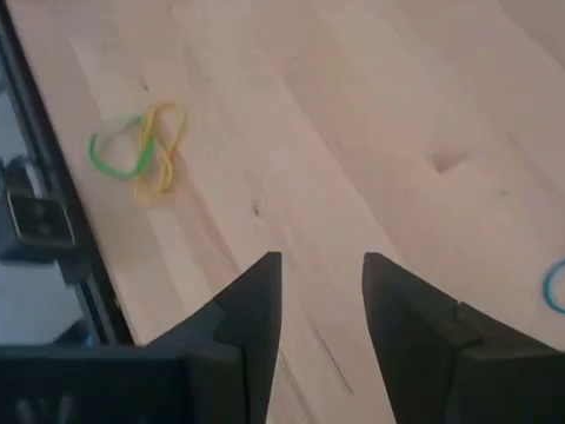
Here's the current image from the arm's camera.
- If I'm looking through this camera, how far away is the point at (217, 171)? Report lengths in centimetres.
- 27.8 centimetres
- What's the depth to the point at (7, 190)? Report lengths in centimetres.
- 26.0 centimetres
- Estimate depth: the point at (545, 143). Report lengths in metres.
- 0.219 metres
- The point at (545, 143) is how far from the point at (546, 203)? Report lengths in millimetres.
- 36 millimetres
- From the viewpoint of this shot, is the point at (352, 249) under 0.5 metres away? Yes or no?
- yes
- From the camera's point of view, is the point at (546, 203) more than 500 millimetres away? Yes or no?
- no
